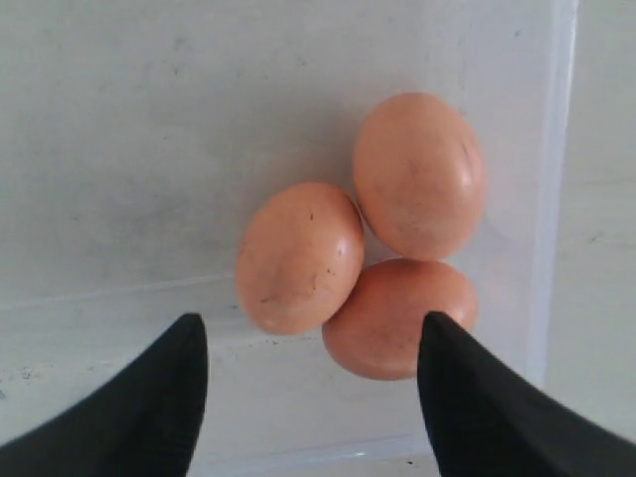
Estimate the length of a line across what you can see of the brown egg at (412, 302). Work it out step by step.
True span ≈ 5.3 cm
Edges: (339, 364), (453, 269)
Span in pixels = sqrt((453 - 339)^2 + (364 - 269)^2) = 148 px
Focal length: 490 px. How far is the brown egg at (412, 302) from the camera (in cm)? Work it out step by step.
Distance = focal length * true span / span in pixels = 490 * 5.3 / 148 = 17.5 cm
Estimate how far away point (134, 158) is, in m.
0.183
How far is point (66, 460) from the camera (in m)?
0.062
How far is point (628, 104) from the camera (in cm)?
18.4
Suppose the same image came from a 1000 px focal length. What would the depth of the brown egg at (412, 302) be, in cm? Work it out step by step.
Distance = focal length * true span / span in pixels = 1000 * 5.3 / 148 = 35.8 cm
